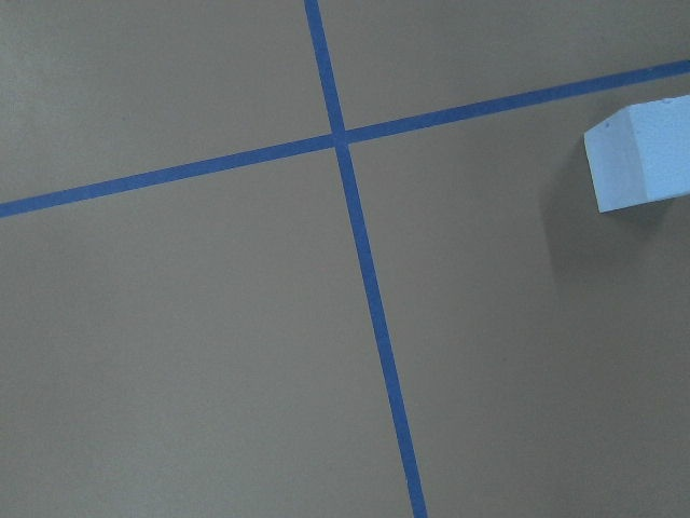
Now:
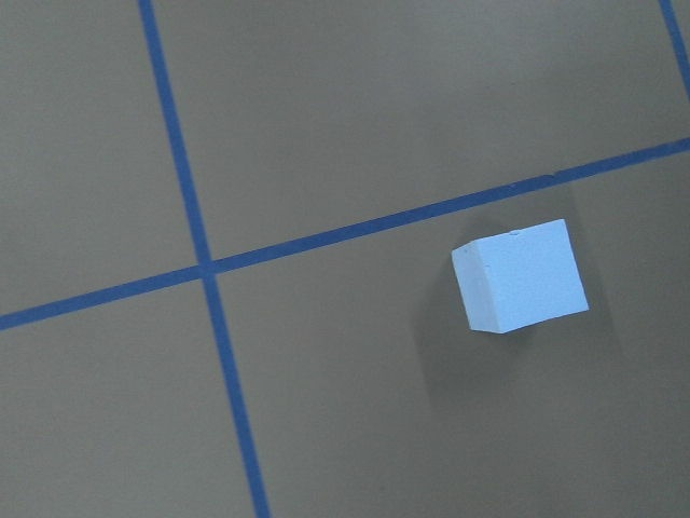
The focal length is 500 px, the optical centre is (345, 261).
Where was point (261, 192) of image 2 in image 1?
[395, 64]
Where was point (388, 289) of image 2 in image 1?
[517, 168]
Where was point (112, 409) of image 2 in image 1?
[247, 268]
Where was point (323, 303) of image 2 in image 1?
[452, 178]
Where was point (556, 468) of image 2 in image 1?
[674, 354]
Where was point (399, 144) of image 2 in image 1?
[537, 20]
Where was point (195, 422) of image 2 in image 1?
[324, 285]
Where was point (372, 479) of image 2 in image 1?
[491, 351]
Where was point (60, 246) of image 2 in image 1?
[200, 110]
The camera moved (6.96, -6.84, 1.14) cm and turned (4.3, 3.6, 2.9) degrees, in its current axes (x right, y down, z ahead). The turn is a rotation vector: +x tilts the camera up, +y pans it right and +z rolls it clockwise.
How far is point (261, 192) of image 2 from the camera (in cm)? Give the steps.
Match in image 1: (395, 64)
Lens distortion: small
With the camera's turn undone = (395, 64) rotated by (-4.3, -3.6, -2.9) degrees = (354, 105)
Parallax in x = 354 - 261 = 93 px
Pixels from centre = 354 - 345 = 9 px
Depth = (focal length * move right - pixels from centre * move ahead) / parallax = (500 * 6.96 - 9 * 1.14) / 93 = (3480 - 10.26) / 93 = 3469.74 / 93 = 37.3 cm
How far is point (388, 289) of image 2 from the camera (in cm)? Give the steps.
Match in image 1: (517, 168)
Lens distortion: small
With the camera's turn undone = (517, 168) rotated by (-4.3, -3.6, -2.9) degrees = (477, 200)
Parallax in x = 477 - 388 = 89 px
Pixels from centre = 477 - 345 = 132 px
Depth = (focal length * move right - pixels from centre * move ahead) / parallax = (500 * 6.96 - 132 * 1.14) / 89 = (3480 - 150.48) / 89 = 3329.52 / 89 = 37.4 cm
